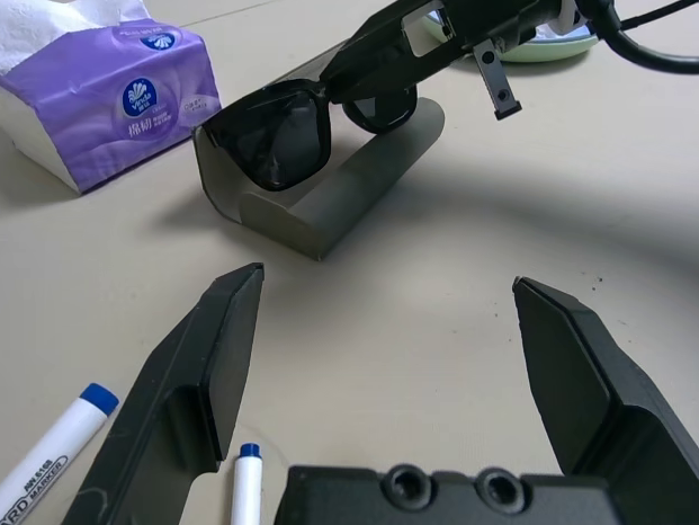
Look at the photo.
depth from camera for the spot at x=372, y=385 Approximately 0.185 meters
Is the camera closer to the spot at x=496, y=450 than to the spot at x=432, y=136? Yes
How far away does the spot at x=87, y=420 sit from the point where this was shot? Approximately 0.172 meters
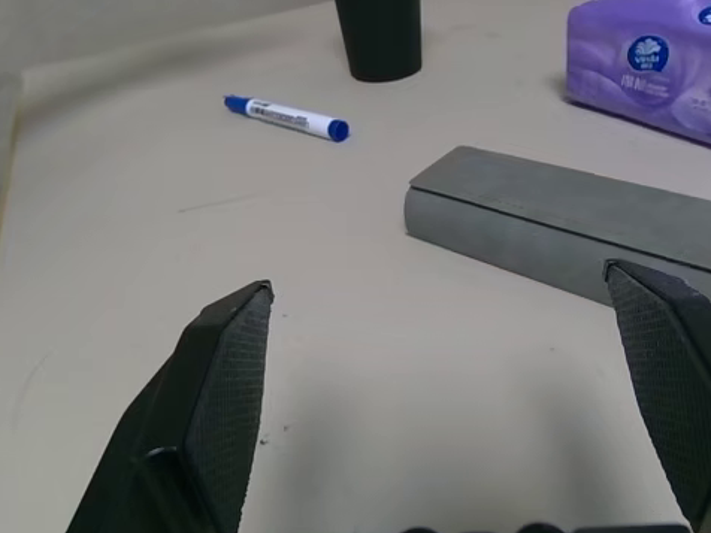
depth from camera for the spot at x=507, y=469 Approximately 0.170 meters
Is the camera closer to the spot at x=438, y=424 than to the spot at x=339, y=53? Yes
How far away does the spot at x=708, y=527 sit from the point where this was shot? Approximately 0.082 meters
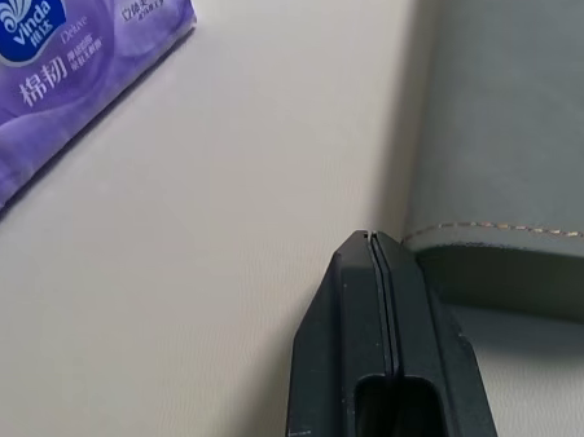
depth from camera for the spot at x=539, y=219 Approximately 0.098 meters
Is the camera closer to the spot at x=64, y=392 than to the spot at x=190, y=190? Yes
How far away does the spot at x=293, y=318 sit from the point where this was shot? Approximately 0.128 meters
